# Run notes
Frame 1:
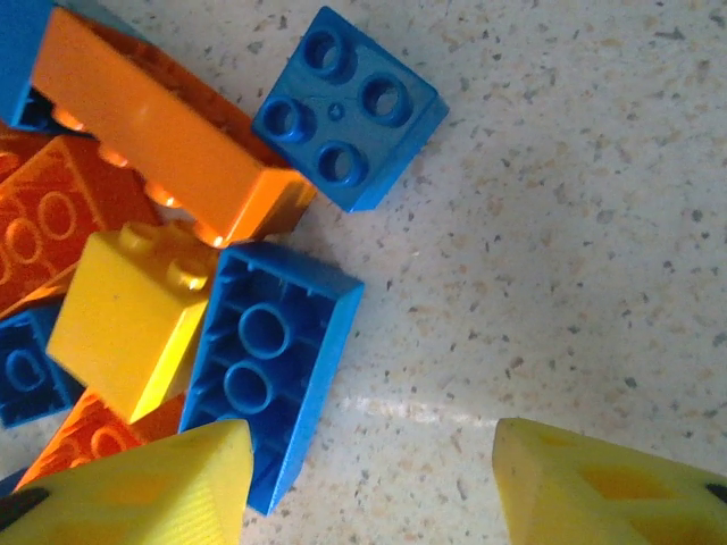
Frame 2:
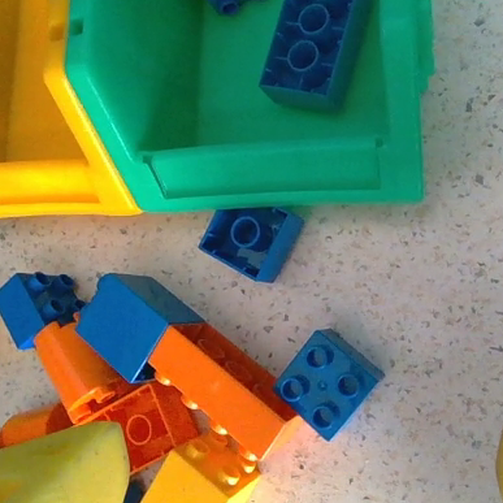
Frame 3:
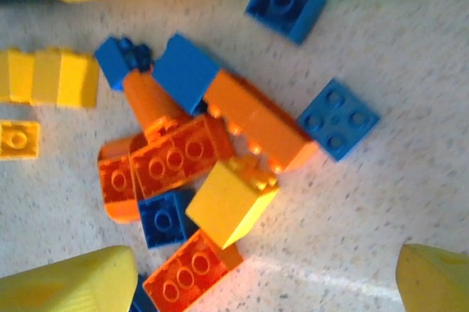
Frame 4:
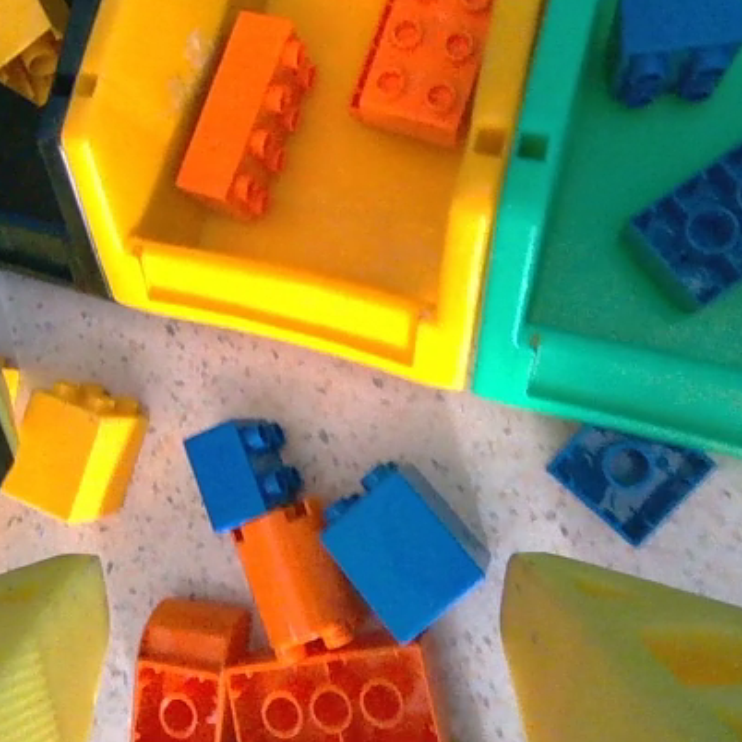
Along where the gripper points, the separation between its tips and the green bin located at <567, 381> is 9.7 centimetres.
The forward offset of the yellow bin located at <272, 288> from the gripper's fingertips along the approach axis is 13.1 centimetres.
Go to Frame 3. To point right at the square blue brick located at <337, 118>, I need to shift 3.7 centimetres right and 1.1 centimetres up.
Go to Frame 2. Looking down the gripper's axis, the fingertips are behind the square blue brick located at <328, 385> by 8.9 centimetres.
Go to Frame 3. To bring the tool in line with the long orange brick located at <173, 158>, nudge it left.
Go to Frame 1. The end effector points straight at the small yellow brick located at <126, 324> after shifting 6.0 centimetres left and 1.4 centimetres up.
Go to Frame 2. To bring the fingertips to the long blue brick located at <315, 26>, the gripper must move 0.3 centimetres right, 6.5 centimetres up and 16.9 centimetres forward.
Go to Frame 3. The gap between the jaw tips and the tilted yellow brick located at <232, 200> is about 8.3 centimetres.
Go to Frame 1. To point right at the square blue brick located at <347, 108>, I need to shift 0.5 centimetres left and 6.3 centimetres up.
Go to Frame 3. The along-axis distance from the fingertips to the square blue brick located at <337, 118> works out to 8.3 centimetres.
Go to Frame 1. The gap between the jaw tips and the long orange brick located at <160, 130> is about 8.0 centimetres.
